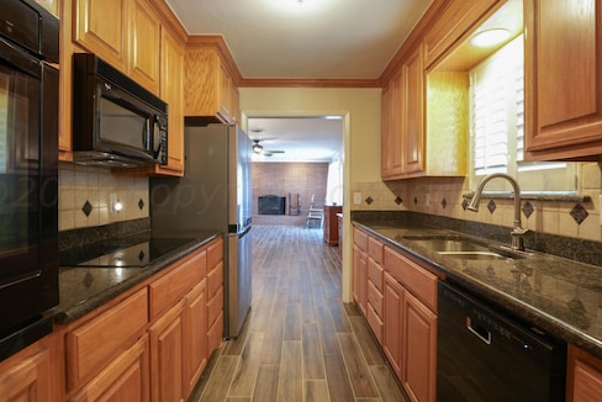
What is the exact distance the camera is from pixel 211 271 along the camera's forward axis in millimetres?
2115

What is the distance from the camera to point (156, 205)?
236 centimetres

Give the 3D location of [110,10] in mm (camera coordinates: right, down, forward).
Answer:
(-884, -884, 1409)

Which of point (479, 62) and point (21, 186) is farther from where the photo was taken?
point (479, 62)

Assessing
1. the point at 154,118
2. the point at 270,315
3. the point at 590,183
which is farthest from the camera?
the point at 270,315

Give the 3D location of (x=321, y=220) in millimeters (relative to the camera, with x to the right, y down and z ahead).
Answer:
(688, 643, 10679)

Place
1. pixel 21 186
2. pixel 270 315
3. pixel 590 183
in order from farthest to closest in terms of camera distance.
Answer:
pixel 270 315 → pixel 590 183 → pixel 21 186

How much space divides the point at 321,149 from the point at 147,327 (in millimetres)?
7667

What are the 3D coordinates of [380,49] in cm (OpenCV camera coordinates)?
(66, -126, 259)

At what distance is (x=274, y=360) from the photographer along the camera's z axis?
7.22 feet

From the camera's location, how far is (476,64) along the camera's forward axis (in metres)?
2.15

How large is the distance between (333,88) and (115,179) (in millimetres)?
2276

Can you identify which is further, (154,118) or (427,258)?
(154,118)

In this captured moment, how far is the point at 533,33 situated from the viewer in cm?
118

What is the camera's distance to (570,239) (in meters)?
1.38

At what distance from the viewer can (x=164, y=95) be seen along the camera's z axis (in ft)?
6.53

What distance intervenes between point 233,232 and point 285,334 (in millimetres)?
955

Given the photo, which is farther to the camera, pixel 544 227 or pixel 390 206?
pixel 390 206

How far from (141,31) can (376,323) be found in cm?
244

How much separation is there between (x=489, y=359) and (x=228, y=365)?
65.9 inches

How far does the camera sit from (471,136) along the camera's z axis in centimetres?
225

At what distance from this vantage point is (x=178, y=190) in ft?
7.78

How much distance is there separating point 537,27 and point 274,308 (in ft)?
9.38
